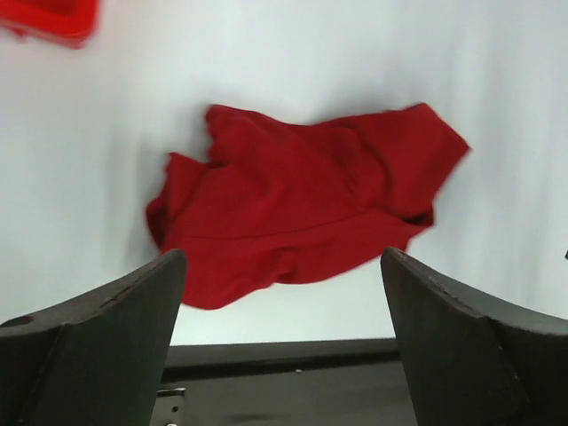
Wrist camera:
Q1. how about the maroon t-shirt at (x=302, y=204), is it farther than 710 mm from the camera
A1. no

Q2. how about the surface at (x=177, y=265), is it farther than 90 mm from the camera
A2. yes

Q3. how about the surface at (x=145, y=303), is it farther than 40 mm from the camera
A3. yes

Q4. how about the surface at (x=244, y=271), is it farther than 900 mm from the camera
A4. no

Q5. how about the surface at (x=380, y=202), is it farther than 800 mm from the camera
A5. no

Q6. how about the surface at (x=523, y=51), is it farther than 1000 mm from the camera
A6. no

